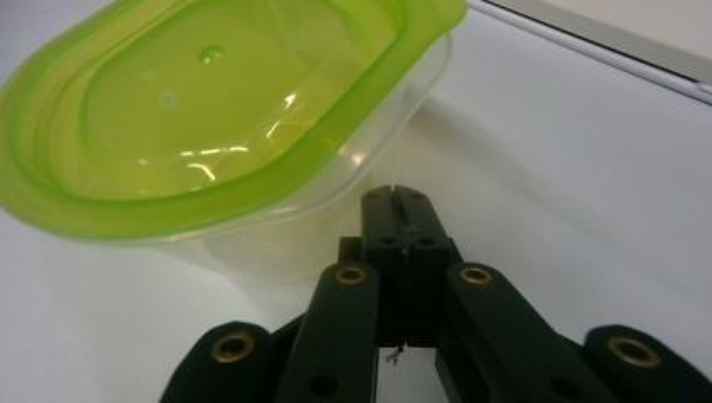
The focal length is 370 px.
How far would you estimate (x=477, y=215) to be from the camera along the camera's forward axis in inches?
4.95

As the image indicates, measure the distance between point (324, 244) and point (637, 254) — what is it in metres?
0.097

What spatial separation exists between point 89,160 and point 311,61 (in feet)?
0.345

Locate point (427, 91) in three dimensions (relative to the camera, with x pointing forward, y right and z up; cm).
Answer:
(15.8, 3.1, 4.8)

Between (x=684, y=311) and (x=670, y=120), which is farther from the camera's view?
(x=670, y=120)

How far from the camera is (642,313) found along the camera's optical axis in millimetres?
104

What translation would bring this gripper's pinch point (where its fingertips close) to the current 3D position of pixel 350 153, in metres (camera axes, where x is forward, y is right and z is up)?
(0.022, -0.011, 0.024)

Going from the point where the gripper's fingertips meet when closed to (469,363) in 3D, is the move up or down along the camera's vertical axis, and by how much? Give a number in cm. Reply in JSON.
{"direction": "down", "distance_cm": 2.2}

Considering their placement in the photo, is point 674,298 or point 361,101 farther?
point 361,101

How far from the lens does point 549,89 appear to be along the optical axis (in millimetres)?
153

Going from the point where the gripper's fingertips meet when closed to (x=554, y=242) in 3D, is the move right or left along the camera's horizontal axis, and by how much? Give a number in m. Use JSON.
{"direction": "right", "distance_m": 0.056}

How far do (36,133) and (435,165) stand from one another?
0.574ft

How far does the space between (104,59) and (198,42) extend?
0.160ft

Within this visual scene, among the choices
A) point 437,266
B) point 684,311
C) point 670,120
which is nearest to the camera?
point 437,266

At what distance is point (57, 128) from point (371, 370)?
7.33 inches

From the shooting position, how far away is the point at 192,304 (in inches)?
4.72

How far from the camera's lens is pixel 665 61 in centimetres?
14.2

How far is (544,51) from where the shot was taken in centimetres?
16.5

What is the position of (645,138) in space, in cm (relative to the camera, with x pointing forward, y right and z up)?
(13.5, 10.8, 2.3)

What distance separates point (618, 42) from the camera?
0.150 meters

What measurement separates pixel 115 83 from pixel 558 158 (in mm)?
203

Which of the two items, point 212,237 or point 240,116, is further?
point 240,116

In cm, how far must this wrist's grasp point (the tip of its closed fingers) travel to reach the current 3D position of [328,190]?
2.2

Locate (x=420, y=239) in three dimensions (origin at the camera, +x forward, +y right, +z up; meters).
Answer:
(0.078, 0.014, -0.008)

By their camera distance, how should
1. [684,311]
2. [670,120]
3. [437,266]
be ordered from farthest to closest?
[670,120]
[684,311]
[437,266]

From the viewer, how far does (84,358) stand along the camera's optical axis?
0.375 ft

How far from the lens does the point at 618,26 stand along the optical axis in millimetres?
147
